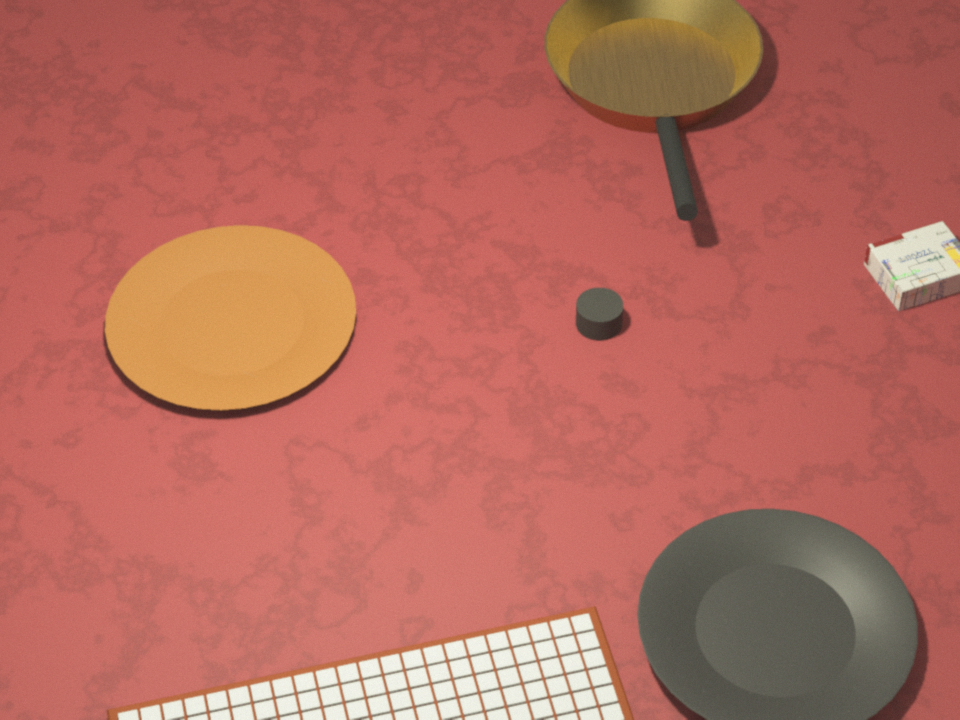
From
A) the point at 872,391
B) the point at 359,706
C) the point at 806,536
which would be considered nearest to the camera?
the point at 359,706

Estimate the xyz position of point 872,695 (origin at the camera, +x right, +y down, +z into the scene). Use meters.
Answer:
(0.334, 0.286, 1.811)

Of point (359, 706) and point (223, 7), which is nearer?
point (359, 706)

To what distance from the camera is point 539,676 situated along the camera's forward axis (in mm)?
1827

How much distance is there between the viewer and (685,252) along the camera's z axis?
7.166 ft

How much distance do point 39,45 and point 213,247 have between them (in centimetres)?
40.5

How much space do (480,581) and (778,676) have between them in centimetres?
27.9

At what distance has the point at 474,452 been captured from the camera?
201.3cm

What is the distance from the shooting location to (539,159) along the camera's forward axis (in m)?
2.279

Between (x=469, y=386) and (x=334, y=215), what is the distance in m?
0.277

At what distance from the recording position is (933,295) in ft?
6.984

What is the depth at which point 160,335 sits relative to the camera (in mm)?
2112

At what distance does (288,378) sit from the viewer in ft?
6.764

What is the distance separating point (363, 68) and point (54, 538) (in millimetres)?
702

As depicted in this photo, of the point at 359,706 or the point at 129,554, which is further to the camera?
the point at 129,554

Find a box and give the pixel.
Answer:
(916, 265)

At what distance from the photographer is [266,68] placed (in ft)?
7.821

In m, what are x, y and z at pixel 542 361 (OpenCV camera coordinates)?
(0.061, 0.001, 2.088)
